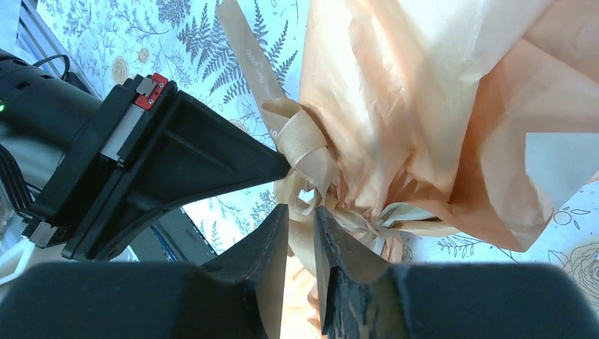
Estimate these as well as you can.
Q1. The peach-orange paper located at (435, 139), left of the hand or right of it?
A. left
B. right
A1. B

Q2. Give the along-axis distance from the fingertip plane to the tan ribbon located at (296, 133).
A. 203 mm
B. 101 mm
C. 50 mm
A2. C

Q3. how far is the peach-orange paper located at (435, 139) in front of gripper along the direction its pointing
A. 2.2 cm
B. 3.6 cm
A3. A

